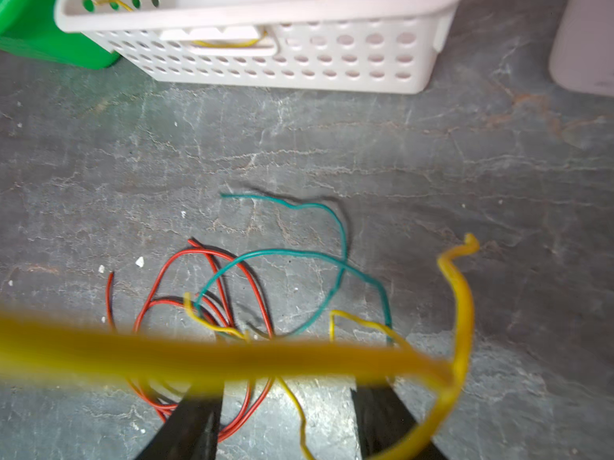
Input: How far in front of the tool tip does the green basket at (x=2, y=19) sit along the approach axis, ignoring sideways offset? [cm] Return JSON.
Output: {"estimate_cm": 16.3}
Input: How far in front of the tool tip does the white slotted plastic basket at (x=341, y=41) sit along the approach axis, ignoring sideways offset? [cm] Return JSON.
Output: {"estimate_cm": 10.5}
Input: vertical offset, wrist-cam image, gripper line to the green basket at (x=2, y=19)
[cm] Return JSON. Use signs: + is up.
Output: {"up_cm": 12.5}
Input: Up-down offset from the TCP line to the white slotted plastic basket at (x=341, y=41), per the wrist camera? [cm] Return JSON. Positive means up.
Output: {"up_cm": 10.6}
Input: In which direction and by how much should the end effector translate sideways to align with the white slotted plastic basket at (x=341, y=41)? [cm] Return JSON. Count right as positive.
Output: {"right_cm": 2.8}
Input: The green basket at (x=2, y=19) sideways from the fingers: how far? [cm] Return JSON. Positive means right.
Output: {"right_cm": -20.1}
